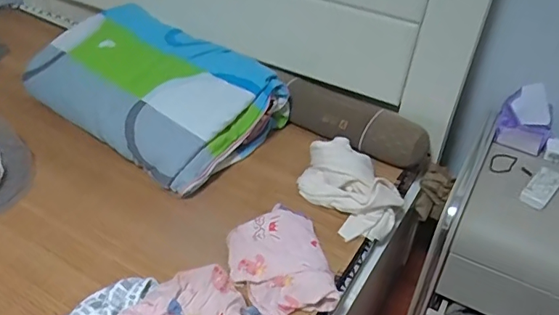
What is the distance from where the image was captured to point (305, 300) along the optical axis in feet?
2.650

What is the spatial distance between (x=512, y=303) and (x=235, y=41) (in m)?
0.996

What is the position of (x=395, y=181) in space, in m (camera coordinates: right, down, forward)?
(0.246, 0.050, 1.062)

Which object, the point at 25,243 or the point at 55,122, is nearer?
the point at 25,243

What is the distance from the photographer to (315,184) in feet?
3.334

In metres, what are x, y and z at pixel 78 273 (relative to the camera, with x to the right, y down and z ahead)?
(-0.345, 0.198, 0.856)

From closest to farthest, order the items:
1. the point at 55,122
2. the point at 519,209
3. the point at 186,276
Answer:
the point at 186,276 → the point at 519,209 → the point at 55,122

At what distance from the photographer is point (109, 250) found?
887 mm

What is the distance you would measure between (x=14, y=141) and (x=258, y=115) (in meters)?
0.505

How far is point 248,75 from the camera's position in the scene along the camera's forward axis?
1.086 m

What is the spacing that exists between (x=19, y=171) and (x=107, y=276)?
0.315m

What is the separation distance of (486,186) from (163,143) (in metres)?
0.666

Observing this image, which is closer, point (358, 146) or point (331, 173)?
point (331, 173)

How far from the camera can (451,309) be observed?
1.075 meters

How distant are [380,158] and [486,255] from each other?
0.309 m

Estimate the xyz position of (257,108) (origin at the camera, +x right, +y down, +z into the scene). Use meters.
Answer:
(-0.048, -0.106, 1.083)

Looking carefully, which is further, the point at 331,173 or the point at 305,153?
the point at 305,153

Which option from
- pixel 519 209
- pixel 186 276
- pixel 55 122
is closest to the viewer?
pixel 186 276

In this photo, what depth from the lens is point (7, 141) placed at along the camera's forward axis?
1010 mm

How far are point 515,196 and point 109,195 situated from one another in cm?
81.0

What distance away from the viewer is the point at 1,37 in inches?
53.71

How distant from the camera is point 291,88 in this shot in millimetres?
1163

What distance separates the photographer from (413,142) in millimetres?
1099
